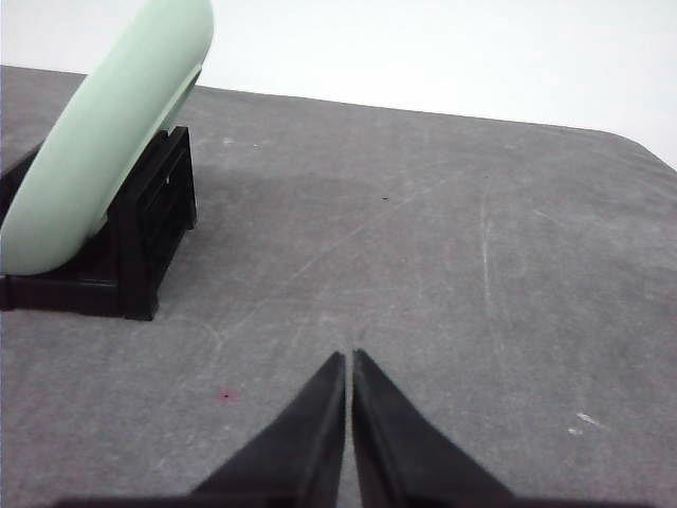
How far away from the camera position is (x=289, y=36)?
2.089ft

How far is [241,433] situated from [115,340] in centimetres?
9.7

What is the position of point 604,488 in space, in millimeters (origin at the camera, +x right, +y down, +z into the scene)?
(122, 112, 228)

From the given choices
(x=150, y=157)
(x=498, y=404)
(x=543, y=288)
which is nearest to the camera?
(x=498, y=404)

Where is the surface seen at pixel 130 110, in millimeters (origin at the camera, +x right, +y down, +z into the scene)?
(-95, -62, 210)

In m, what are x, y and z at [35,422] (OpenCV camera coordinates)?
(-0.146, 0.080, 0.224)

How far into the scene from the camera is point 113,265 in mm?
276

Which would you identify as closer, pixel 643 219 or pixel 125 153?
pixel 125 153

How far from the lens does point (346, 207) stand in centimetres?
43.1

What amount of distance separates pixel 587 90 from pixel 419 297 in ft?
1.61

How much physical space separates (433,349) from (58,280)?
0.726ft

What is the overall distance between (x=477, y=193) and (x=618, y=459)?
0.29 m

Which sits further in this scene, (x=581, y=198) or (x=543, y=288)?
(x=581, y=198)

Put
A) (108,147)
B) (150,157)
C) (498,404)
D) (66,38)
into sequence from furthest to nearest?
(66,38) > (150,157) > (498,404) > (108,147)

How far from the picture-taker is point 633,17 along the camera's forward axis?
602mm

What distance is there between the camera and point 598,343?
1.029ft

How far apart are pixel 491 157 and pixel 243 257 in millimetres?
354

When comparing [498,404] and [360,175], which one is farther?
[360,175]

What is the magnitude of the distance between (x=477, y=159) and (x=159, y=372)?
1.422 ft

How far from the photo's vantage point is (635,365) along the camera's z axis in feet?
0.98

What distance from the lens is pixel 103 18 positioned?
0.64m

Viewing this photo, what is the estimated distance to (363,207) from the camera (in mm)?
434

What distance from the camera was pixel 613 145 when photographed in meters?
0.66
